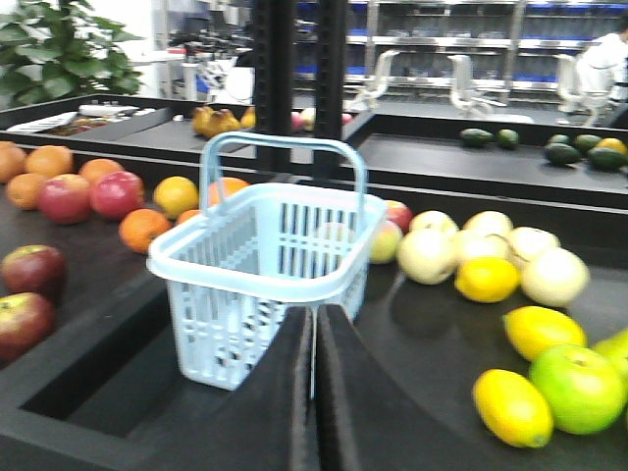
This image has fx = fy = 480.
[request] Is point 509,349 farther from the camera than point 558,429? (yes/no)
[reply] yes
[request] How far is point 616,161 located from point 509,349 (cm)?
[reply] Around 98.6 centimeters.
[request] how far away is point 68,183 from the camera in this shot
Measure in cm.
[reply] About 89.8 centimeters.
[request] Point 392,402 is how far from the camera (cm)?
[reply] Somewhere near 7.6 centimeters.
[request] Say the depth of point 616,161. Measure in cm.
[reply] It's roughly 131.3 centimeters from the lens.
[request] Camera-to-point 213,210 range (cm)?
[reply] Around 57.4 centimeters.
